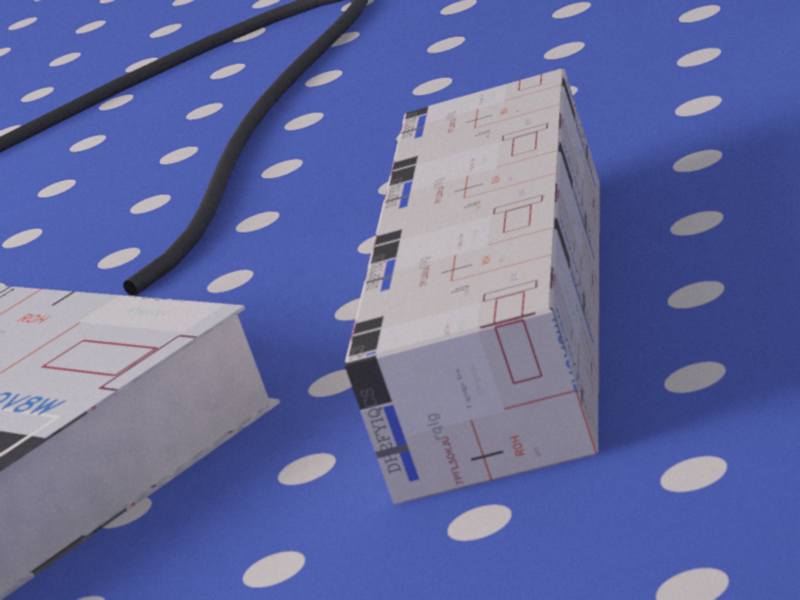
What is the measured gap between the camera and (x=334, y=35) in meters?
0.971

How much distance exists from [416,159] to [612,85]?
0.154 meters

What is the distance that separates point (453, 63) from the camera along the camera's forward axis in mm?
893

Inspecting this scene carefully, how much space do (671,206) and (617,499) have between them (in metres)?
0.172

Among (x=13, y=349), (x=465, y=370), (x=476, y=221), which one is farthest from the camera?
(x=13, y=349)

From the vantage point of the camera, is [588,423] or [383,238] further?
[383,238]

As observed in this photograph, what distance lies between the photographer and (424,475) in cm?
56.2

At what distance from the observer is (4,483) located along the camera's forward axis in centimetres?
58.8

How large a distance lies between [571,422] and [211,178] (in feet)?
1.016

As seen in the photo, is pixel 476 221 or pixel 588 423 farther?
pixel 476 221

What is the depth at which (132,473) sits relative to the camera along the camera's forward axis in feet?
2.018

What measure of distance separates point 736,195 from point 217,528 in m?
0.189

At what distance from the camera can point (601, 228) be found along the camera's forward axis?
68.9 centimetres

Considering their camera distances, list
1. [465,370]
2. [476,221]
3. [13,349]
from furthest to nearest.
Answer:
[13,349] > [476,221] > [465,370]

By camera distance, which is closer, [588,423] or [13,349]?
[588,423]

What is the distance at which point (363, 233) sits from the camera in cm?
75.0

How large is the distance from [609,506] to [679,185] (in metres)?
0.190

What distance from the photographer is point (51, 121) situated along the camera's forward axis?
99.2 centimetres

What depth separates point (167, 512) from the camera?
60.4 centimetres

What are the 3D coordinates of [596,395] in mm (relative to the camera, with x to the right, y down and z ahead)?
(48, 23, 581)

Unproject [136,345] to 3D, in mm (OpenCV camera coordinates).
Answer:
(-70, 12, 634)

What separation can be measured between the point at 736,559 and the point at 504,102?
0.235m

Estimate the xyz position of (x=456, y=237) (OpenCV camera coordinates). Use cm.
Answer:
(1.4, -1.6, 60.5)
